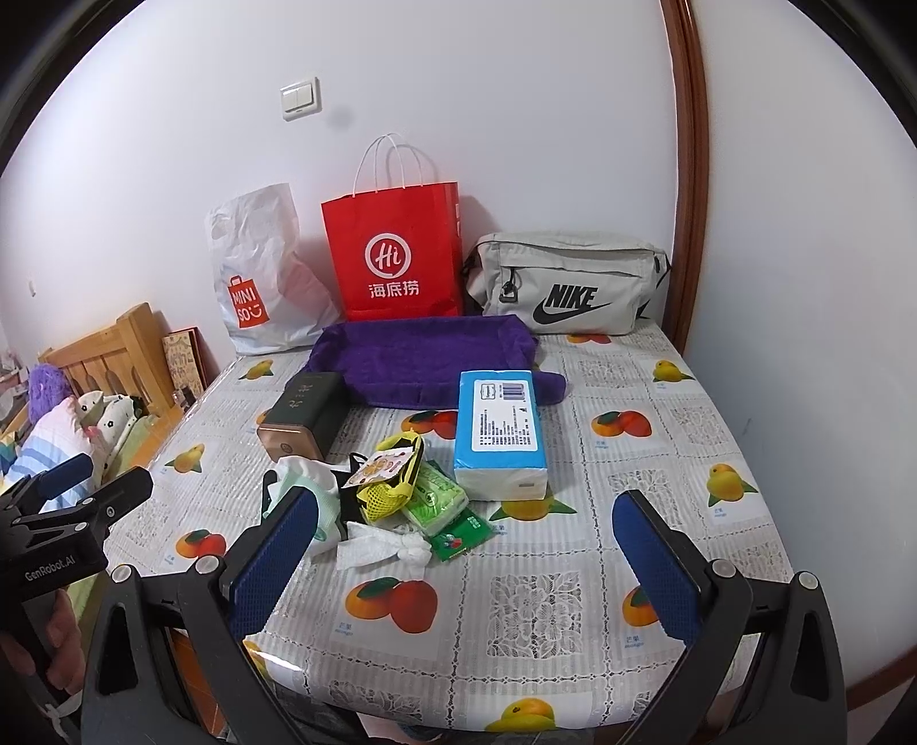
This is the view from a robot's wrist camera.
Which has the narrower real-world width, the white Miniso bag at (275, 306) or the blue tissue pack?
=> The blue tissue pack
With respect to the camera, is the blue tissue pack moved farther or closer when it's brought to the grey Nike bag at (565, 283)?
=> Farther
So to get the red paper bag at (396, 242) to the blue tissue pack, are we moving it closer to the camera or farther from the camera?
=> Closer
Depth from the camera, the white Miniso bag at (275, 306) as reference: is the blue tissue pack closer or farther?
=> Closer
